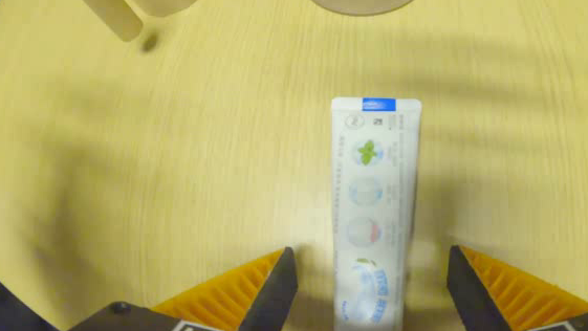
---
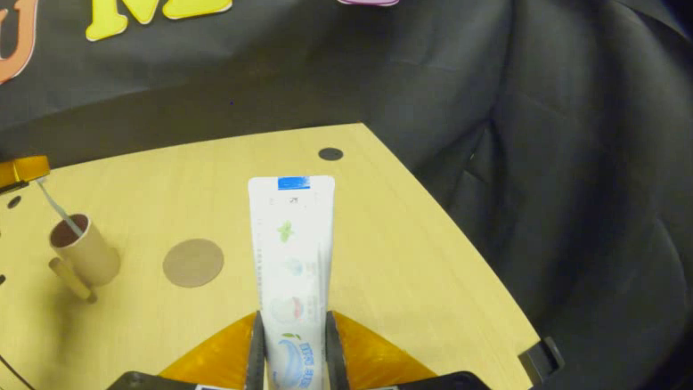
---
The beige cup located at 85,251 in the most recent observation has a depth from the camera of 23 centimetres.
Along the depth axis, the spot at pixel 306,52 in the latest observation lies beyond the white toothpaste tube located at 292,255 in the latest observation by 44 centimetres.
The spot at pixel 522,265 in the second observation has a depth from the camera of 72 centimetres.
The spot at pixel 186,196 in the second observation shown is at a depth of 44 centimetres.
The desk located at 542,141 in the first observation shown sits 14 centimetres from the camera.
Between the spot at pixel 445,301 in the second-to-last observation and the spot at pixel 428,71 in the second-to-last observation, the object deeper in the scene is the spot at pixel 428,71 in the second-to-last observation.
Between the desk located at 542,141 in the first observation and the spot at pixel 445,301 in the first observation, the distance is 11 centimetres.
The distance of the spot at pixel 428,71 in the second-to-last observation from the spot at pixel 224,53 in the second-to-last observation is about 12 centimetres.
